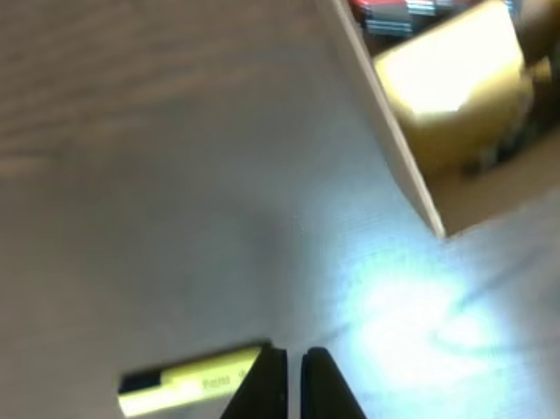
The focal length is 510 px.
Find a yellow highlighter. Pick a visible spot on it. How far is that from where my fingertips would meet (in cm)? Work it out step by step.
Where the fingertips would meet: at (285, 374), depth ≈ 9.5 cm
Yellow highlighter: at (198, 380), depth ≈ 35.7 cm
Ahead = object depth - fingertip depth = 35.7 - 9.5 = 26.2 cm
Right of the fingertips ≈ -6.4 cm
Down from the fingertips ≈ 9.7 cm
Straight-line distance = √(ahead² + right² + down²) = √(26.2² + (-6.4)² + 9.7²) = 28.7 cm
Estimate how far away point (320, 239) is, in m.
0.342
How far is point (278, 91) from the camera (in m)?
0.316
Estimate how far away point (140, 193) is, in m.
0.333
